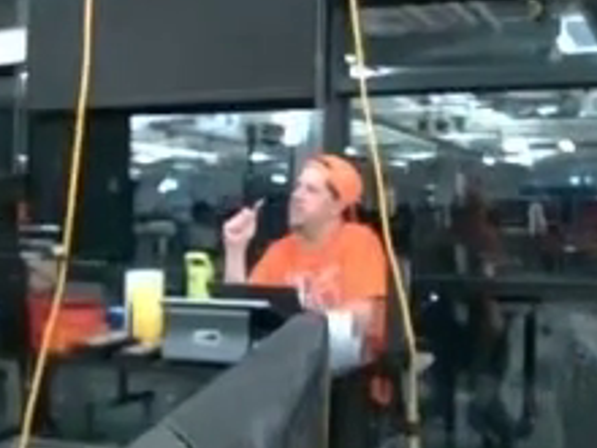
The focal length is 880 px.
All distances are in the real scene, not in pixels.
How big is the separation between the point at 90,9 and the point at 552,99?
6.513ft

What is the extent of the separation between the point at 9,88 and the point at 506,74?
218.0cm

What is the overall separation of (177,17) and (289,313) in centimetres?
184.0

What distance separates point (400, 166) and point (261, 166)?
1.906 ft

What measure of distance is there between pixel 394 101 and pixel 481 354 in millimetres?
1110

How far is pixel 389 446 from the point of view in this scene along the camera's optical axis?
8.332ft

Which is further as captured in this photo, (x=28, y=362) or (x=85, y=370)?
(x=28, y=362)

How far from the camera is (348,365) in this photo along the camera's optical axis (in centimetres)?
223.8

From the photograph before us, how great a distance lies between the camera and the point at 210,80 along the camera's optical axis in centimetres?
360.6

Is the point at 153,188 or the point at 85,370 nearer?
the point at 85,370

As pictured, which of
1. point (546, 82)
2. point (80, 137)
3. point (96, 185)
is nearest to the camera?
point (546, 82)

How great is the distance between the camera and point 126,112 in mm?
3886

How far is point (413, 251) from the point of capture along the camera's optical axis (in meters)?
3.647

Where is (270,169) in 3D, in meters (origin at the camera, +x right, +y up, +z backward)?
(-0.114, 0.229, -3.699)

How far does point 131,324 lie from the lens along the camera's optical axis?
2.410 m

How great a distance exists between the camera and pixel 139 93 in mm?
3736

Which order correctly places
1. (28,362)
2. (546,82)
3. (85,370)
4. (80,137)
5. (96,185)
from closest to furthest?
(85,370) → (28,362) → (546,82) → (80,137) → (96,185)

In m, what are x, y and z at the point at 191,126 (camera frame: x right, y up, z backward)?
(-0.457, 0.424, -3.827)

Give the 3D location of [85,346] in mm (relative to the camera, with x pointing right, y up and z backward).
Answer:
(-573, -329, -2439)

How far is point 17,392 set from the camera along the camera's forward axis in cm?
348.8

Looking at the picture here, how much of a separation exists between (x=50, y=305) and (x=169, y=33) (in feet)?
4.831

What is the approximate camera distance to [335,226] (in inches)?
108.60
